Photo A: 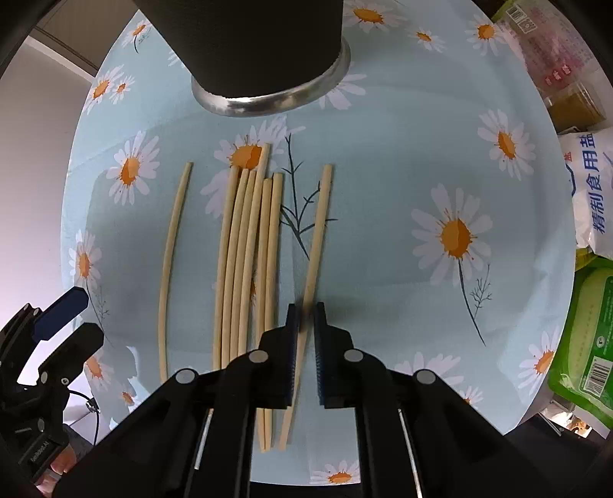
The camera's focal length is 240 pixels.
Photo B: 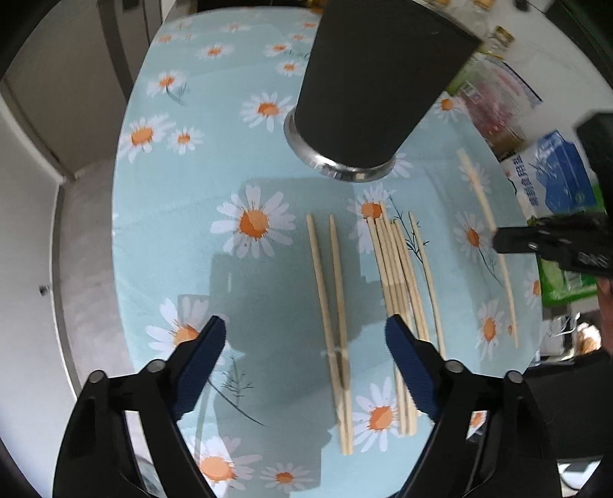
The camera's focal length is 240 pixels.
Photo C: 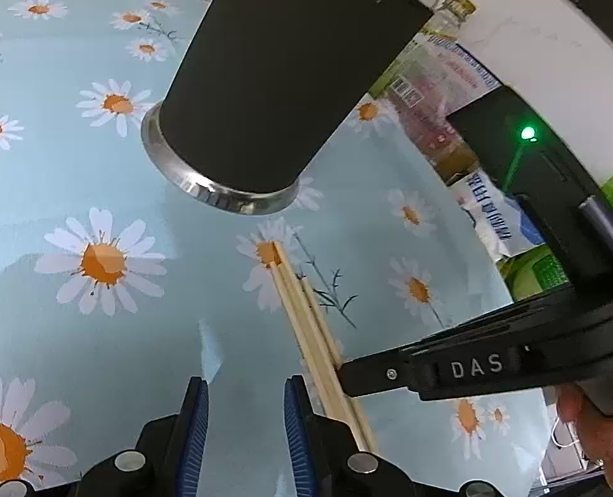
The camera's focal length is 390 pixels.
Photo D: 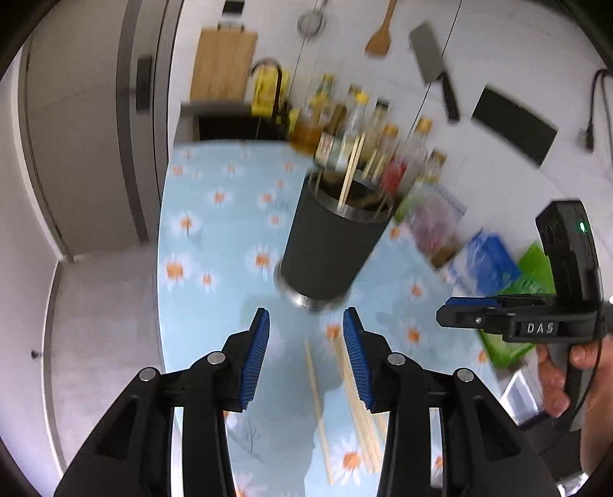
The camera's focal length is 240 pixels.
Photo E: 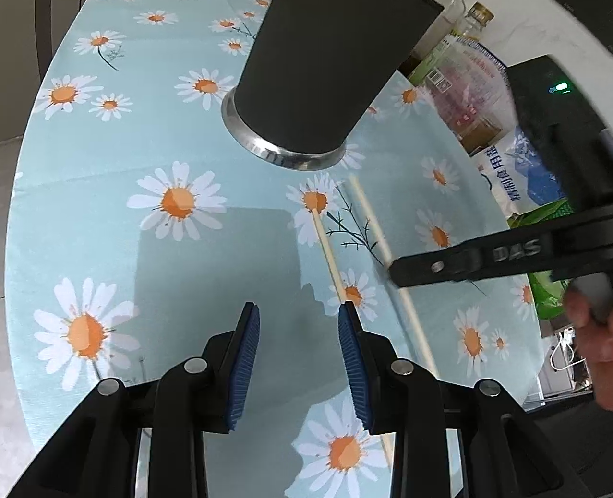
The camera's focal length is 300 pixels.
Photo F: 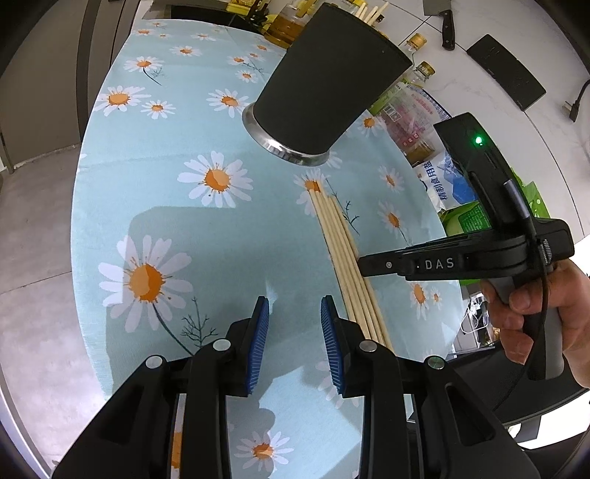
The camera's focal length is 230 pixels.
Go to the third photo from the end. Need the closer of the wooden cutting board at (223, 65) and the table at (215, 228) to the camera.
table

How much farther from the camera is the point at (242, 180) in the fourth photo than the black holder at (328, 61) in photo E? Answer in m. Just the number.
0.354

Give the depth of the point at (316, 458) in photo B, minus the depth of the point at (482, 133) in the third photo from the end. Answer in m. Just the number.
-0.190

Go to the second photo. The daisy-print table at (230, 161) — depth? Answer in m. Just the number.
0.185

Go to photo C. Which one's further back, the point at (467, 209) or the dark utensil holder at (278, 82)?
point at (467, 209)

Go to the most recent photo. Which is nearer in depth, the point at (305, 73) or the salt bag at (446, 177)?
point at (305, 73)

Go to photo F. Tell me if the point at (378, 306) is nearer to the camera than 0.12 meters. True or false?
False.

